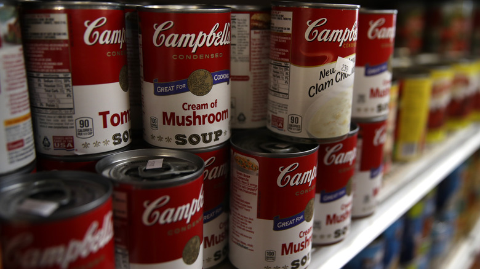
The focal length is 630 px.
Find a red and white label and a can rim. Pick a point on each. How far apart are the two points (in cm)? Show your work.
Red and white label: pixel (77, 79), depth ≈ 40.2 cm
Can rim: pixel (184, 8), depth ≈ 41.6 cm
Offset in the image plane ≈ 8.2 cm
Depth offset = 41.6 - 40.2 = 1.4 cm
Total distance = sqrt(offset in the image plane^2 + depth offset^2) = sqrt(8.2^2 + 1.4^2) = 8.3 cm
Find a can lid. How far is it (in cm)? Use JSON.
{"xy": [152, 167], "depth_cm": 41.0}
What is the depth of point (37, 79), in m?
0.40
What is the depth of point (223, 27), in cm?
43.4
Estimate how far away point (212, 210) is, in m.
0.46
